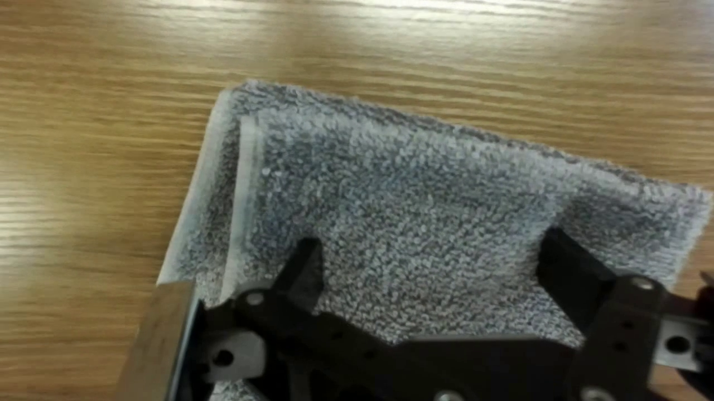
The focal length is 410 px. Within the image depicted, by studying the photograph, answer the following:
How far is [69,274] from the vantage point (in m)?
0.179

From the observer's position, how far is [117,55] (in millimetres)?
161

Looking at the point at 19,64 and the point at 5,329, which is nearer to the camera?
the point at 19,64

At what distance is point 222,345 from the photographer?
10.3 cm

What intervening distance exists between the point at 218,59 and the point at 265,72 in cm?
1.9

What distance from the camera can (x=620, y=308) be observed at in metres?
0.099

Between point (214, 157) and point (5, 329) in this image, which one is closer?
point (214, 157)

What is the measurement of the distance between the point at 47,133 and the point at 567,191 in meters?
0.209

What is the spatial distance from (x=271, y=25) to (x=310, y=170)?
6.2 cm

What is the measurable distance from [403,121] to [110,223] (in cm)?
13.1

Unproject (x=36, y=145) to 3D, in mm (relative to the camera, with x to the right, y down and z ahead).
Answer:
(-132, -23, 167)

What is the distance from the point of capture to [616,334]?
0.289 feet

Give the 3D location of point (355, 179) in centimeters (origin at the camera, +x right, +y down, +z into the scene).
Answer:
(-0.2, -0.9, 15.5)

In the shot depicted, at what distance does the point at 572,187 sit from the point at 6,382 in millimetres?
261

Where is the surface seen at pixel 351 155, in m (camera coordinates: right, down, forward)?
(-0.003, -0.017, 0.151)

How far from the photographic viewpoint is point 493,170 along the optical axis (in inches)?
6.11

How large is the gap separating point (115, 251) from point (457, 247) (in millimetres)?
146

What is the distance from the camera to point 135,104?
165mm

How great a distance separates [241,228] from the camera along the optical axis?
157mm

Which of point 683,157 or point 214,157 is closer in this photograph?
point 214,157

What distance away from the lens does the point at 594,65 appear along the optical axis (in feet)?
0.572
